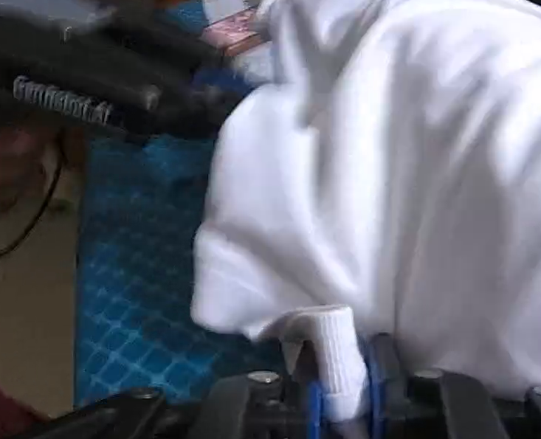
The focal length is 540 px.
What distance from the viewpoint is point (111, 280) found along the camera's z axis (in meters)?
0.26

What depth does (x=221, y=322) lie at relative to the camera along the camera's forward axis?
160 millimetres

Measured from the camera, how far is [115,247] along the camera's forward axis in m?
0.28

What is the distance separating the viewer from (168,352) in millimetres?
220

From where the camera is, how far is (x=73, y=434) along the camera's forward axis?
0.08 meters

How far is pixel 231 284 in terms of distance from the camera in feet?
0.53

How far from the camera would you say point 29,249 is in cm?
157.3

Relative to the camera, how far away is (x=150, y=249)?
0.28m

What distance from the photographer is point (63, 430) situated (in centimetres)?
7.7
